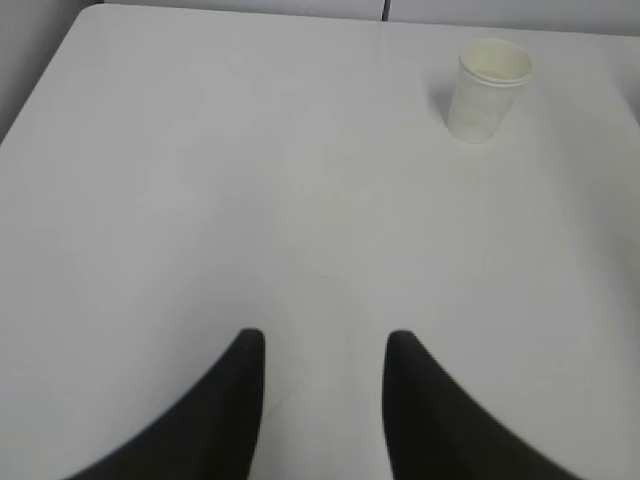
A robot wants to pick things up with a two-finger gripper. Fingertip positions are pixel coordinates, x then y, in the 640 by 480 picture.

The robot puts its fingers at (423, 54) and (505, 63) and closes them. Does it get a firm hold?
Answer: No

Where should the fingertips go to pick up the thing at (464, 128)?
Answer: [[443, 72], [532, 97]]

